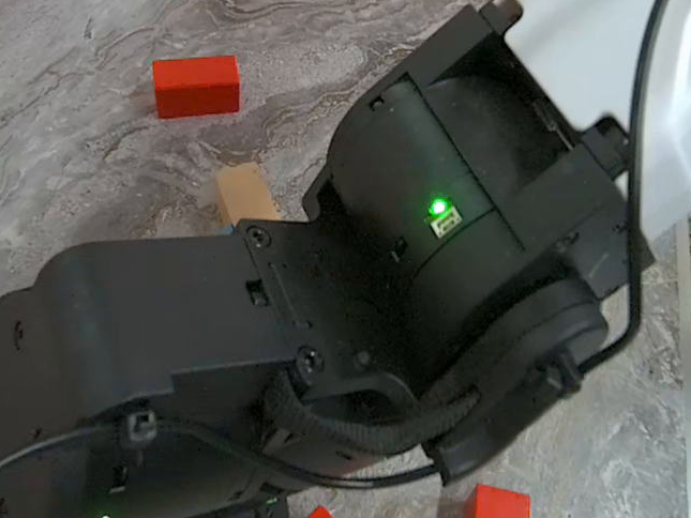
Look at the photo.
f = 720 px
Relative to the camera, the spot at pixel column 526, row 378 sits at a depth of 174 millimeters.
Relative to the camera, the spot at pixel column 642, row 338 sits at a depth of 475 millimeters.
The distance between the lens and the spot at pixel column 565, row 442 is 434 millimeters.
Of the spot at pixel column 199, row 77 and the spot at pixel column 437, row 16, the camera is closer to the spot at pixel column 199, row 77.
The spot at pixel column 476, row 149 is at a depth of 182 millimeters.
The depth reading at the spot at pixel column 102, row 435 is 154 millimeters.
